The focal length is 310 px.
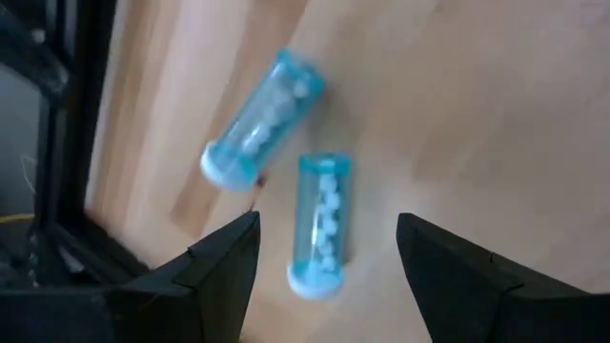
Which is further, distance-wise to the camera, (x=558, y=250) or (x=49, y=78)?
(x=49, y=78)

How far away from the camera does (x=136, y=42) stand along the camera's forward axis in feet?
0.491

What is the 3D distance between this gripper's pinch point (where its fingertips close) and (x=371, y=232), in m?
0.035

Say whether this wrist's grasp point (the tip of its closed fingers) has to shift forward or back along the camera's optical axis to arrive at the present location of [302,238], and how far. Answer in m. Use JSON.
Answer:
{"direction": "forward", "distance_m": 0.028}

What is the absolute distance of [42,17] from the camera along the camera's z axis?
0.155 meters

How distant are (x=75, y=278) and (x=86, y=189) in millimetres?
66

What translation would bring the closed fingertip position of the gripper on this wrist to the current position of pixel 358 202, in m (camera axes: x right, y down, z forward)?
(0.013, -0.007, 0.026)

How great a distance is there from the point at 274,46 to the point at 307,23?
0.64 inches

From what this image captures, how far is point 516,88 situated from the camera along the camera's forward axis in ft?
0.334

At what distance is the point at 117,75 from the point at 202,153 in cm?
6.3

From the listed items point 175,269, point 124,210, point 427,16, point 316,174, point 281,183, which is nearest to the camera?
point 175,269

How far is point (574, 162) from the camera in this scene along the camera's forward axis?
0.336 feet

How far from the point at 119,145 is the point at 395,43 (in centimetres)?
15.9

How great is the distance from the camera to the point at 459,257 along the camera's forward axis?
2.83 inches

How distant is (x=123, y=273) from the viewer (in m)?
0.196

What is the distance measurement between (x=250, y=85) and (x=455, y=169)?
3.59 inches

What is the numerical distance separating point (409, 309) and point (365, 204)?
2.20 inches

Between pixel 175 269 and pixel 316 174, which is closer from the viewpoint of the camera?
pixel 175 269

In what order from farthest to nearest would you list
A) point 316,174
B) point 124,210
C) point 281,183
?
point 124,210 > point 281,183 > point 316,174

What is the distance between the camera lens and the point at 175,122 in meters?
0.157

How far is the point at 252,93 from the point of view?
4.91 inches

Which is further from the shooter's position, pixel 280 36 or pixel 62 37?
pixel 62 37

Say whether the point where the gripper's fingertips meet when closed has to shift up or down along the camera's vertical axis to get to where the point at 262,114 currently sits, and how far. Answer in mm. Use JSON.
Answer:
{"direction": "up", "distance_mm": 42}

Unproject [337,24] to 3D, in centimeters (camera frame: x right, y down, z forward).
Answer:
(1.1, -5.6, 11.4)

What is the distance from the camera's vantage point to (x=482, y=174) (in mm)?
114

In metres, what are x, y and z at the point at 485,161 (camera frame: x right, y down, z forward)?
(0.066, -0.005, 0.112)

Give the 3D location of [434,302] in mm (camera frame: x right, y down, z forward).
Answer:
(34, 35, 83)
